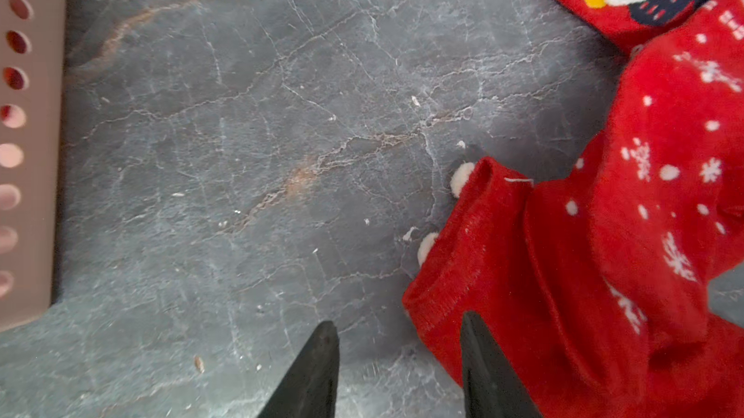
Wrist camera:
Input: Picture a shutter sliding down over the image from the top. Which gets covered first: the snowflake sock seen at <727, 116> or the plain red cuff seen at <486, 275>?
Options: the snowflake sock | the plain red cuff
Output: the snowflake sock
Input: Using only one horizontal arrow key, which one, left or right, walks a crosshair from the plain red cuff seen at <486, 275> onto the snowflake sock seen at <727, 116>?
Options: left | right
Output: right
